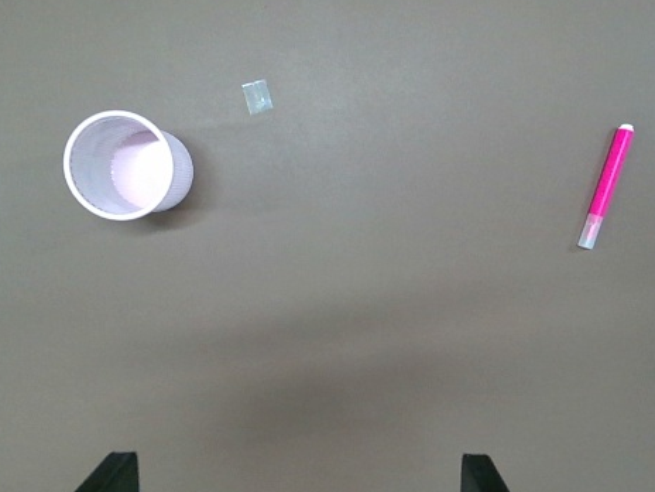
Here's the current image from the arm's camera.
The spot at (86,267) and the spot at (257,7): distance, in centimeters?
30.7 centimeters
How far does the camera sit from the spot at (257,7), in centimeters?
52.7 centimeters
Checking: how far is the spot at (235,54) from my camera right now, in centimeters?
53.2 centimeters
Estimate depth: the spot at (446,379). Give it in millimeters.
581 millimeters
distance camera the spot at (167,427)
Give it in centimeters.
58.0 centimeters
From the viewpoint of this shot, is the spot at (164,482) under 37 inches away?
yes
